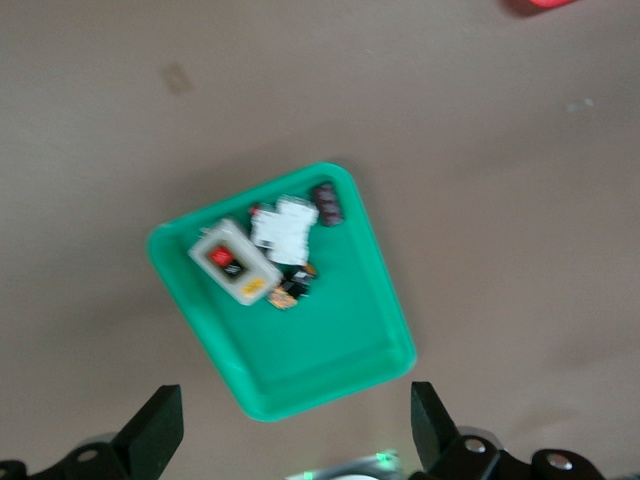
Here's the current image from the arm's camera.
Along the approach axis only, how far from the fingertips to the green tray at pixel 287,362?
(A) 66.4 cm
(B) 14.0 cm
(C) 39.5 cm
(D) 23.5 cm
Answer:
C
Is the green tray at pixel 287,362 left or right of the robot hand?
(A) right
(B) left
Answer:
B
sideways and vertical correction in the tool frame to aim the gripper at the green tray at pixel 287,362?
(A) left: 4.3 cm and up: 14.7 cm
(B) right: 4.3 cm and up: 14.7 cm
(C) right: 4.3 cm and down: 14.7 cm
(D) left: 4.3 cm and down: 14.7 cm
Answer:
D
